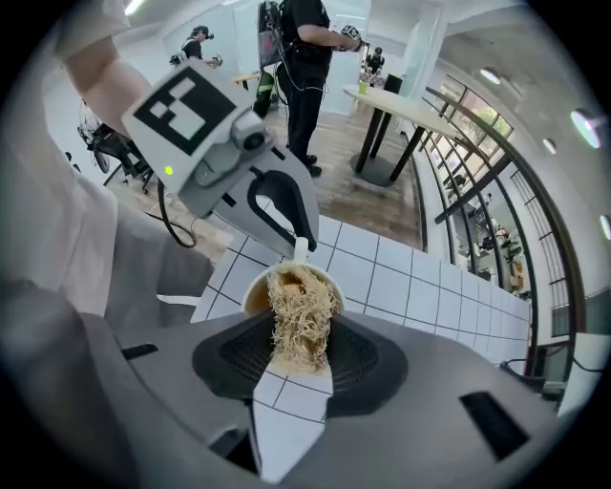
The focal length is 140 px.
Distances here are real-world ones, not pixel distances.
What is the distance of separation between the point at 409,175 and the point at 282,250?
1843 mm

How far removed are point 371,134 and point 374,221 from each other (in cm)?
71.3

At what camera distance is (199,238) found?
102.6 centimetres

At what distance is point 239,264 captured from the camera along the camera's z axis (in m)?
0.213

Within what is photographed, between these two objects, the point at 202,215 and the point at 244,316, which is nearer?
the point at 244,316

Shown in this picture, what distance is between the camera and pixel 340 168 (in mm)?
1308

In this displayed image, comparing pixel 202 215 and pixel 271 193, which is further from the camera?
pixel 271 193

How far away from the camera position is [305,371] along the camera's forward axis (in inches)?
3.16

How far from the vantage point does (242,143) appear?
9.2cm

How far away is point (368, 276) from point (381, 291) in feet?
0.100

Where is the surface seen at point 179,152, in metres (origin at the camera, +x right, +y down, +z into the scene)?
(-0.078, -0.056, 0.066)

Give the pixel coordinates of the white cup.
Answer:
(256, 299)

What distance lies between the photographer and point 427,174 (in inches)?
49.67

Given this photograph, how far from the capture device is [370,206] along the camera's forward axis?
112.3 centimetres

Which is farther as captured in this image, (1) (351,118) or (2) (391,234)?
(1) (351,118)

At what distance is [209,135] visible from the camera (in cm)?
7.4

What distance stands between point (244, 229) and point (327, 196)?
1.123m

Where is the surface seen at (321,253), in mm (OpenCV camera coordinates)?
(29, 22, 223)
